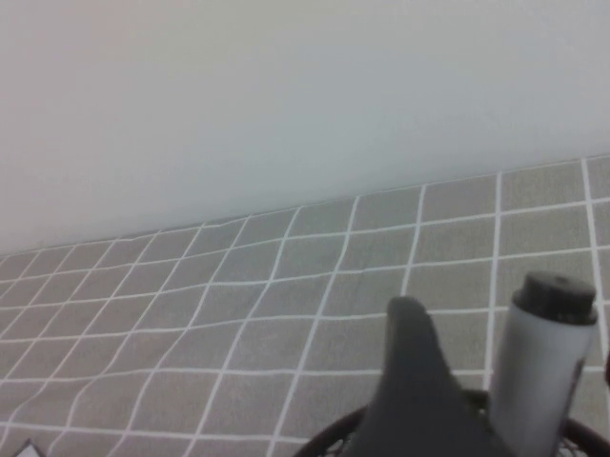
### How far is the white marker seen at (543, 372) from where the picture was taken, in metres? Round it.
I'd estimate 0.11 metres.

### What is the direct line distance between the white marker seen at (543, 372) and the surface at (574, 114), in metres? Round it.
Roughly 0.30 metres in a straight line.

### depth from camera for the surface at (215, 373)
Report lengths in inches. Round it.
Roughly 13 inches.

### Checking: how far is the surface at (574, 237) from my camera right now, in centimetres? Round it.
Maybe 32 centimetres.

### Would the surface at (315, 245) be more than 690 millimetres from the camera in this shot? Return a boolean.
False

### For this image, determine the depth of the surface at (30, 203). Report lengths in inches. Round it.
It's 22 inches away.

